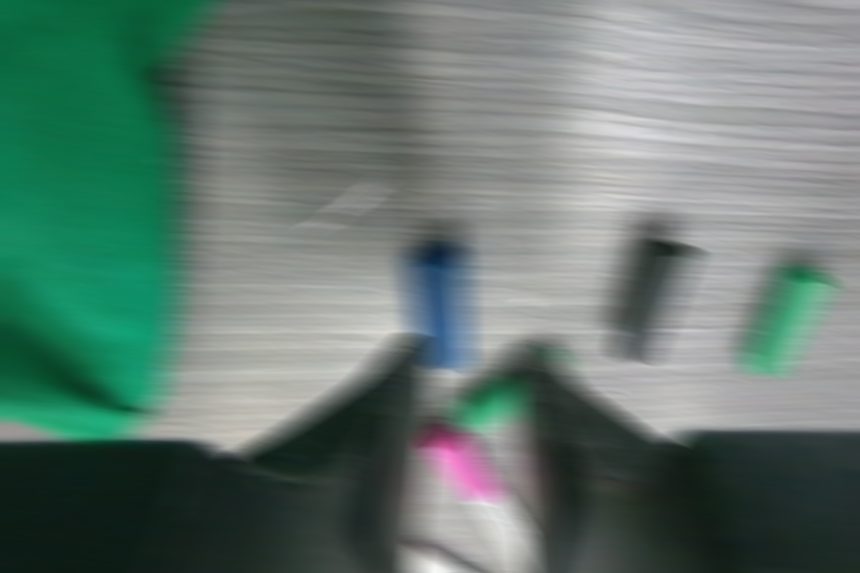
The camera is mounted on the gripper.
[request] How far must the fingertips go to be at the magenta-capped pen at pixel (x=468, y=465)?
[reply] Approx. 7.5 cm
